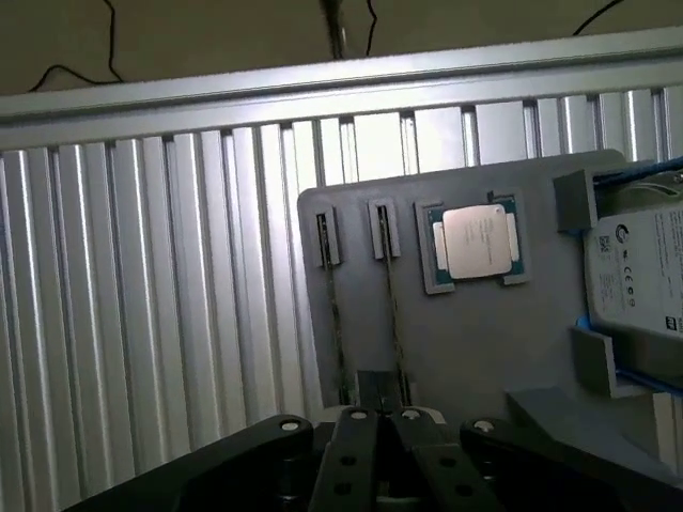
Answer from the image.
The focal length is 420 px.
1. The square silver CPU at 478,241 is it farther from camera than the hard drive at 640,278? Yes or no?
yes
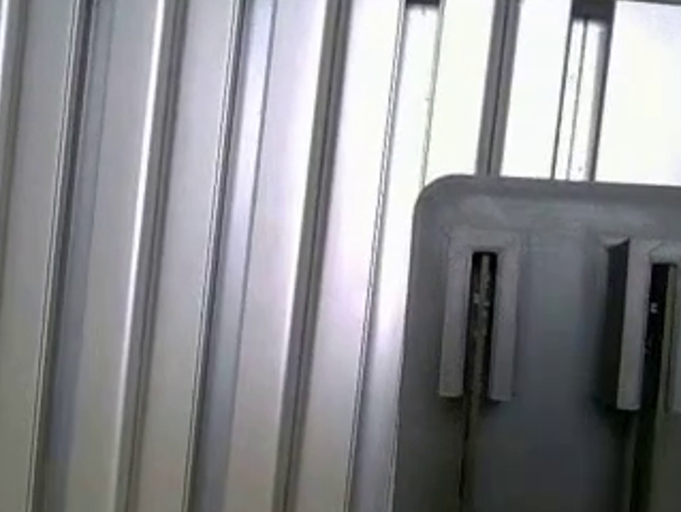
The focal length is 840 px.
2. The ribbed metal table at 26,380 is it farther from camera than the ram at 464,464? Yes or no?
yes
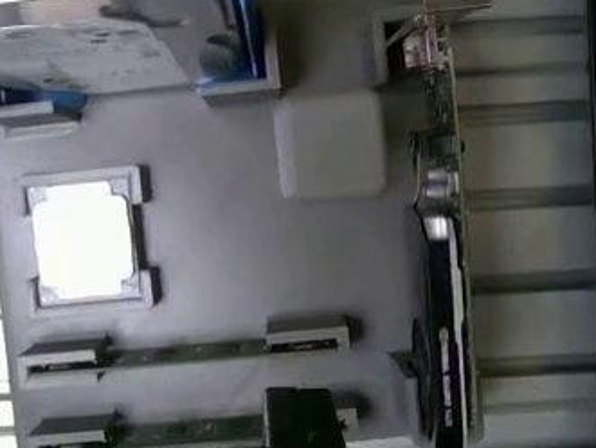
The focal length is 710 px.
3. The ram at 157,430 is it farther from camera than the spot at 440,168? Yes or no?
yes
